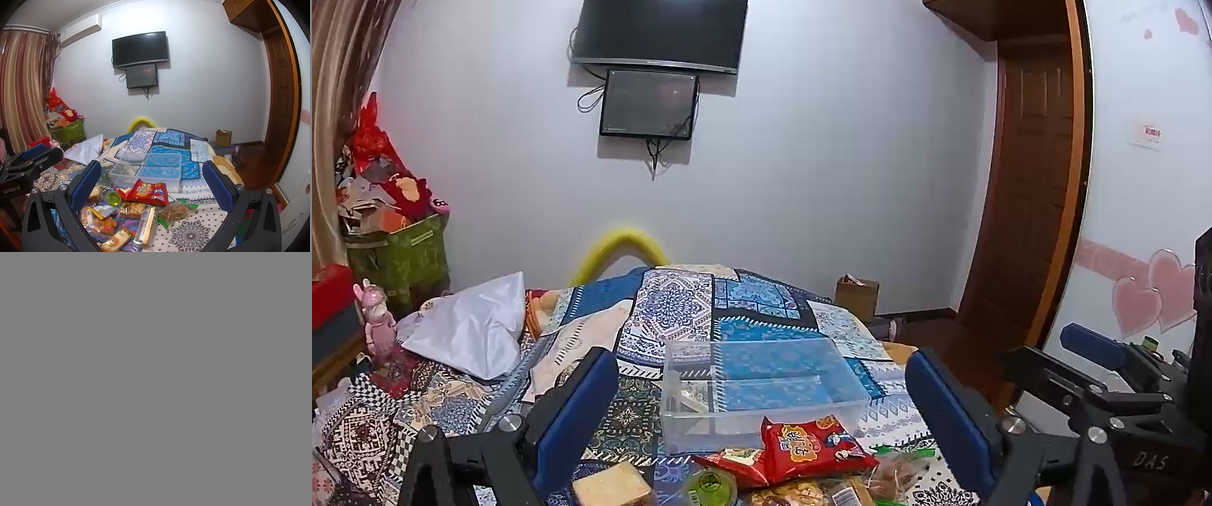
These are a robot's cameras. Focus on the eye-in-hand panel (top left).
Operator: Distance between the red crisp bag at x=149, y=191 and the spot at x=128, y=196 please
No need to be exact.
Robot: The distance is about 6 centimeters.
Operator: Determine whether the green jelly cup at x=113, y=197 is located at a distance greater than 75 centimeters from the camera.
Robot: no
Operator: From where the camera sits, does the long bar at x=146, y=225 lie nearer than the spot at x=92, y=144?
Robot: yes
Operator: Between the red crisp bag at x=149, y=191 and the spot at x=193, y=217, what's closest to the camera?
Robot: The spot at x=193, y=217 is in front.
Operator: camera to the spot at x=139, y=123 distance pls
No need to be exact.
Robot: Its depth is about 162 centimeters.
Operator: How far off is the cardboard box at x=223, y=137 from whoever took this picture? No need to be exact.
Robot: 126 centimeters or so.
